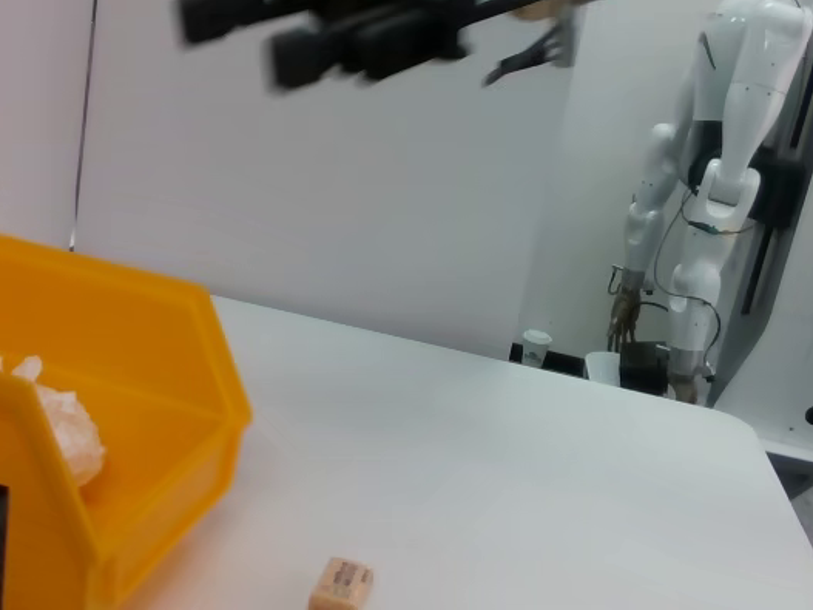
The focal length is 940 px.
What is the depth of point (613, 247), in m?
2.639
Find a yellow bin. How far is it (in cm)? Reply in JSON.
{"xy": [147, 380], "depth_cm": 47.3}
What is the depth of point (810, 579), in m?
0.539
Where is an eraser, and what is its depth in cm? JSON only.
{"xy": [341, 584], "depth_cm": 43.4}
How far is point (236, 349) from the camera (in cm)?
71.3
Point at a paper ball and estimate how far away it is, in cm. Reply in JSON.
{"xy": [70, 433], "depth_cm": 44.7}
